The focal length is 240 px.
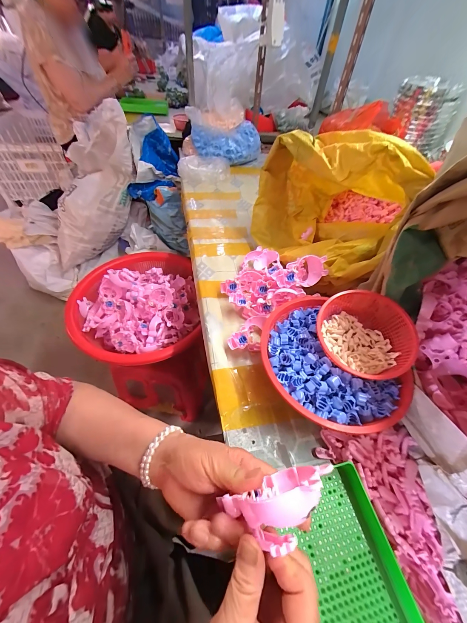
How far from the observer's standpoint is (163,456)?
9.97 inches

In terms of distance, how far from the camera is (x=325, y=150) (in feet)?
1.512

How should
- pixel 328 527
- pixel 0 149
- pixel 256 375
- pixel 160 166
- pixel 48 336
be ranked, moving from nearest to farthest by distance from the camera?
1. pixel 328 527
2. pixel 256 375
3. pixel 160 166
4. pixel 48 336
5. pixel 0 149

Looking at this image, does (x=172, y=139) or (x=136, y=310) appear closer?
(x=136, y=310)

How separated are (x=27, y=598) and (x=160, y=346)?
0.482 meters

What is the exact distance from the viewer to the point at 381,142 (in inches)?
14.91

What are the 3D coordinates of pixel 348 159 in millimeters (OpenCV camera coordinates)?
(202, -265, 417)

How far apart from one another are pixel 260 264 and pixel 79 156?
101.0 centimetres

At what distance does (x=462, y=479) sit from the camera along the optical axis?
23.9 cm

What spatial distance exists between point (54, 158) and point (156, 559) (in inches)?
85.13

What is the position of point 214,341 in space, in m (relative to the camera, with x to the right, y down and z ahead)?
(-0.036, 0.059, 0.459)

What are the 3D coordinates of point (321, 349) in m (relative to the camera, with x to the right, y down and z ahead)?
(0.141, 0.060, 0.381)

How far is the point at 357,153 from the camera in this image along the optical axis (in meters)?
0.403

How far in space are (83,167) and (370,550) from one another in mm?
1487

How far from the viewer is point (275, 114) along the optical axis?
1219 millimetres

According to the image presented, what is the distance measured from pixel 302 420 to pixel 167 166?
118.5cm

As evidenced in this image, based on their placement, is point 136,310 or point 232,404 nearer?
point 232,404

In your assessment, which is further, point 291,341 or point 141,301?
point 141,301

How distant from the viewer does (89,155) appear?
99.3 cm

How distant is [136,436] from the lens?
28.1 cm

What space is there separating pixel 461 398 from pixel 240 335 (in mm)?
376

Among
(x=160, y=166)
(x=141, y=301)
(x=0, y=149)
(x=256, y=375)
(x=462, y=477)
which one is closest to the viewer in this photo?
(x=462, y=477)

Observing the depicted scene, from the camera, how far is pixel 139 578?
1.039 feet
